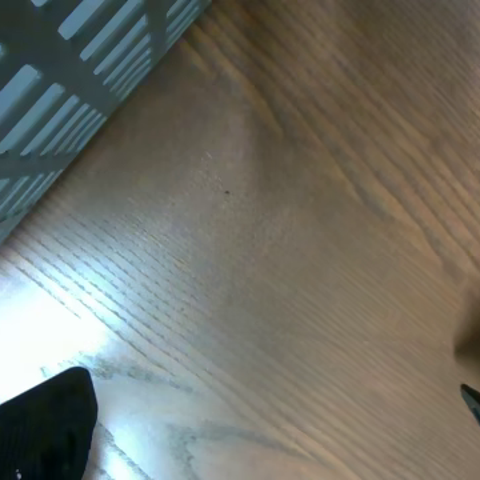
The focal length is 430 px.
Horizontal and vertical move so the jaws point at the grey slatted basket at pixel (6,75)? left: 7.6cm, then up: 6.2cm
How far is the grey slatted basket in front of your fingers, counting only the direction they point? 4.8cm
